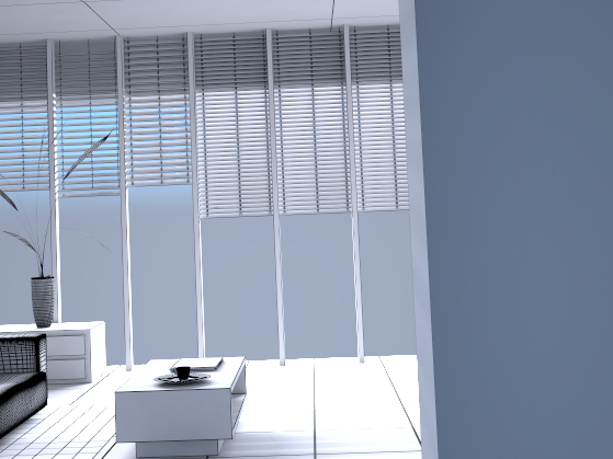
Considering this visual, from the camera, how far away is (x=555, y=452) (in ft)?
8.37

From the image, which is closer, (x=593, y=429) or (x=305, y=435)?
(x=593, y=429)

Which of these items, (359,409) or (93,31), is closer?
(359,409)

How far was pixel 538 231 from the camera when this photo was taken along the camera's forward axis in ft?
8.34

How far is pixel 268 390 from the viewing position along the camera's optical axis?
7.54m

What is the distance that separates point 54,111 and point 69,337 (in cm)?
211

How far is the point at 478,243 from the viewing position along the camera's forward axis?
254 centimetres

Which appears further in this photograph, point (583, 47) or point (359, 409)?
point (359, 409)

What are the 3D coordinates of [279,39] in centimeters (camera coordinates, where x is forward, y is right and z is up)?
(883, -25, 176)

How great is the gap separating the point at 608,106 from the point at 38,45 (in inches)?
293

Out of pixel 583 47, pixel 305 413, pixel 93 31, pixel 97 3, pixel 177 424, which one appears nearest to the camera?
pixel 583 47

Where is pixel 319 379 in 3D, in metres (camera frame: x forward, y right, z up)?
(7.96, 0.10, -1.21)

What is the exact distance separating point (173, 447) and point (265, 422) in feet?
3.18

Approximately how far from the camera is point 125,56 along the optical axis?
8.84 metres

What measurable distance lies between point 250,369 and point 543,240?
20.5 feet

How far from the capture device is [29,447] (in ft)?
19.3

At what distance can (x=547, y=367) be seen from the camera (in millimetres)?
2547

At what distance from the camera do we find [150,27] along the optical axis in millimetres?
8459

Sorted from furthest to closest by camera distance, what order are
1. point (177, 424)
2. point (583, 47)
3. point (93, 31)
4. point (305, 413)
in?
point (93, 31), point (305, 413), point (177, 424), point (583, 47)

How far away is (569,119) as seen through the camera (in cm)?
254

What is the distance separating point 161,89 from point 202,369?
3.77 m

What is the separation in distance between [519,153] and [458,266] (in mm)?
335

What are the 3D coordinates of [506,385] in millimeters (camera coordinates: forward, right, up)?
(2548, 512, -397)
